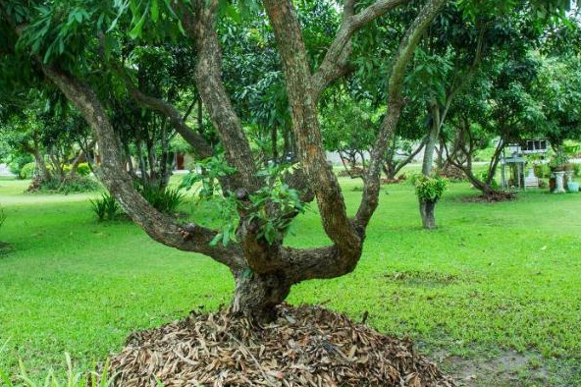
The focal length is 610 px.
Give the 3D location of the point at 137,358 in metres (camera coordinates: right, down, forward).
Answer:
(-0.81, 0.86, 3.19)

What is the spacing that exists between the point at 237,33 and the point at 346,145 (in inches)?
419

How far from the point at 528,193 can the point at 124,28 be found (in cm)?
1353

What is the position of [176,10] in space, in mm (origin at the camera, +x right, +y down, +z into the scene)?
(-557, -887, 2873)

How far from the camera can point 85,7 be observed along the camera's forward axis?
282 centimetres

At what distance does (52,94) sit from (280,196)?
1851mm

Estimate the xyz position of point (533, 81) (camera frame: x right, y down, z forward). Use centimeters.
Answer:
(475, -223, 1214)

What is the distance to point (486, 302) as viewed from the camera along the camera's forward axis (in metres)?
5.25

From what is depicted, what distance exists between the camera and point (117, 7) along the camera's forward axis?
246cm

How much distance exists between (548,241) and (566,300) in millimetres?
3176

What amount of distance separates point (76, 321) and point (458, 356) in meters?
2.91

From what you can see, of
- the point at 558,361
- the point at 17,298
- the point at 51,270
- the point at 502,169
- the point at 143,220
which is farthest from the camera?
the point at 502,169

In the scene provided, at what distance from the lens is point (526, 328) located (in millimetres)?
4493

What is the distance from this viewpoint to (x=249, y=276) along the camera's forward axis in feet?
11.3

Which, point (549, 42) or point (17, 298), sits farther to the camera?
point (549, 42)

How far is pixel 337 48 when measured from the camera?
3.16 metres

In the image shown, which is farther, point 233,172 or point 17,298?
point 17,298

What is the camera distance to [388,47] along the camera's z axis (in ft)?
20.3

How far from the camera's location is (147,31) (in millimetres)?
3127

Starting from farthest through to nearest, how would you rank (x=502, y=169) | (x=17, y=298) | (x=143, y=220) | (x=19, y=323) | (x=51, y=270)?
(x=502, y=169)
(x=51, y=270)
(x=17, y=298)
(x=19, y=323)
(x=143, y=220)

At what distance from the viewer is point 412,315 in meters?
4.86

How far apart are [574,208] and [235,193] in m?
10.6
